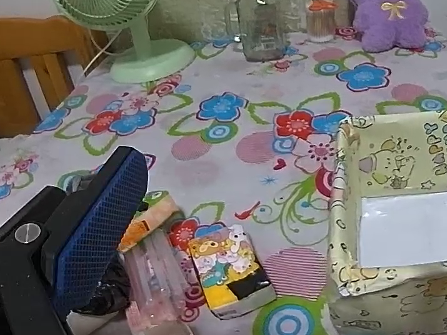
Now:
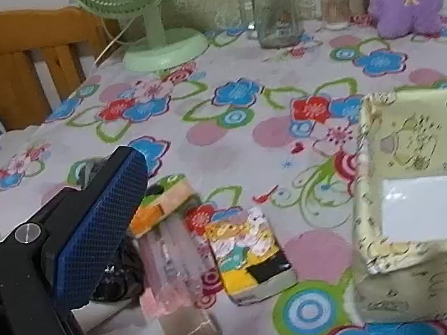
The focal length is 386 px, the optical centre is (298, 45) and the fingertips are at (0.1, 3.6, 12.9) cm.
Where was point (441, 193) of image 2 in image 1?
[418, 211]
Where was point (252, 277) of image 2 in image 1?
[233, 293]
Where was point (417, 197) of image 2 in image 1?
[395, 215]
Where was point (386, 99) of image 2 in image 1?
[364, 122]
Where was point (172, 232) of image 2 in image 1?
[156, 248]
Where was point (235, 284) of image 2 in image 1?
[216, 300]
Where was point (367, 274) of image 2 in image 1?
[339, 296]
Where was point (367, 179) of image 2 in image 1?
[341, 203]
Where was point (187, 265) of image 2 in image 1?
[170, 281]
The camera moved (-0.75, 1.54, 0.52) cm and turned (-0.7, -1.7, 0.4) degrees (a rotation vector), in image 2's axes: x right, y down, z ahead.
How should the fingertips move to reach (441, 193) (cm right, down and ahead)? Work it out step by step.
Match in image 1: (418, 211)
Lens distortion: too large to triangulate
Depth ≈ 30.3 cm
Right of the camera ≈ 12.5 cm
Down from the camera ≈ 13.0 cm
From the fingertips = (right, down, depth) - fingertips = (12.5, 13.0, 30.3) - (0.1, 3.6, 12.9) = (12.4, 9.4, 17.4) cm
If I closed now, would that point be between the fingertips? no
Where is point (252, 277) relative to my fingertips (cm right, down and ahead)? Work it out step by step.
Match in image 1: (233, 293)
Lens distortion: too large to triangulate
Depth ≈ 23.6 cm
Right of the camera ≈ -3.2 cm
Down from the camera ≈ 16.5 cm
From the fingertips = (right, down, depth) - fingertips = (-3.2, 16.5, 23.6) - (0.1, 3.6, 12.9) = (-3.3, 12.9, 10.7) cm
If I closed now, would that point be between the fingertips? no
